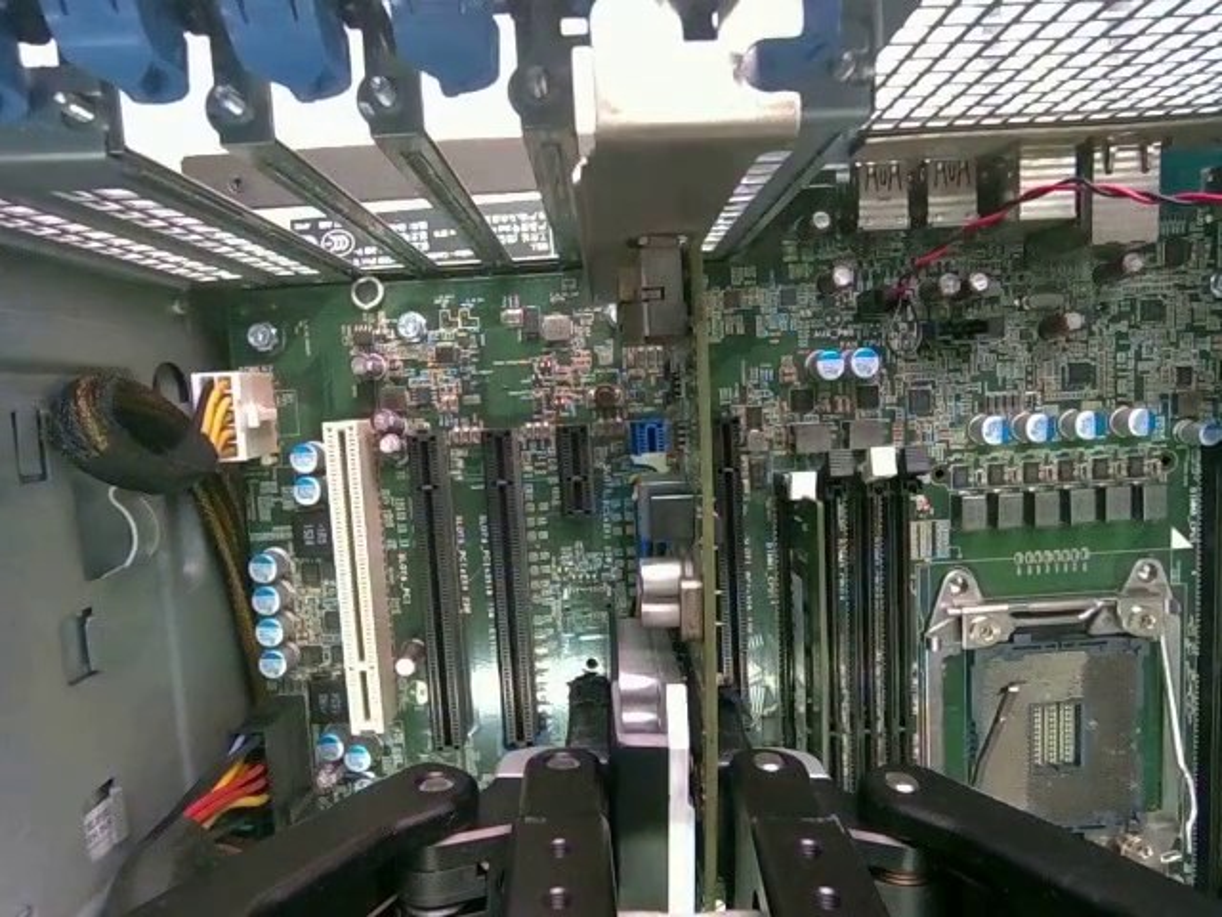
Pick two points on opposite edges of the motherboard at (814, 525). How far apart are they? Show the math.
Real size ≈ 27.4 cm
Edges: (249, 499), (1197, 544)
Size in the image = √((1197 − 249)² + (544 − 499)²) = 949 px
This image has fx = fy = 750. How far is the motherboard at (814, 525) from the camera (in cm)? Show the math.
Distance = focal length × real size ÷ size in the image = 750 × 27.4 ÷ 949 = 21.7 cm
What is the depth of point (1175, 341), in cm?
21.2
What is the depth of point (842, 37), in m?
0.092
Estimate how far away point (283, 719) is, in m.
0.205
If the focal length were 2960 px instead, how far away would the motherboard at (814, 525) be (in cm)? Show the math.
Distance = focal length × real size ÷ size in the image = 2960 × 27.4 ÷ 949 = 85.5 cm
